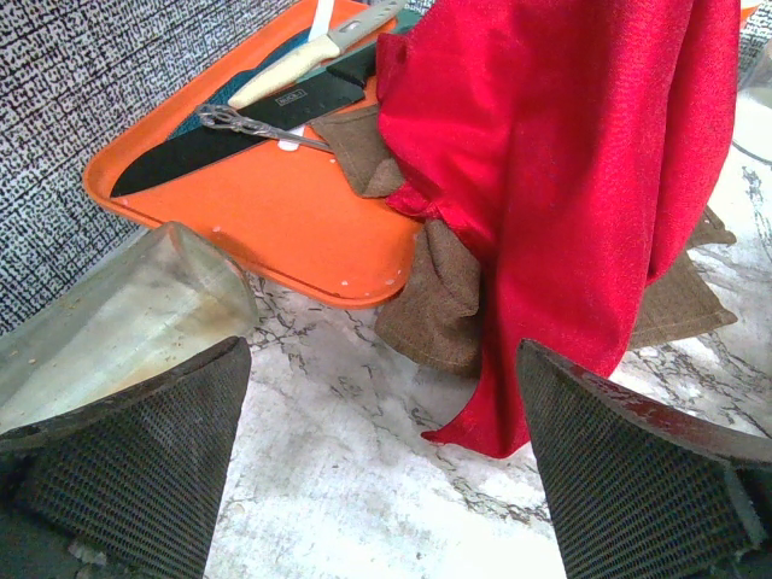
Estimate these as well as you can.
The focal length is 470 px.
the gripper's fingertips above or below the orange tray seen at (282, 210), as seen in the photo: below
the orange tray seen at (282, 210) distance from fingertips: 6 inches
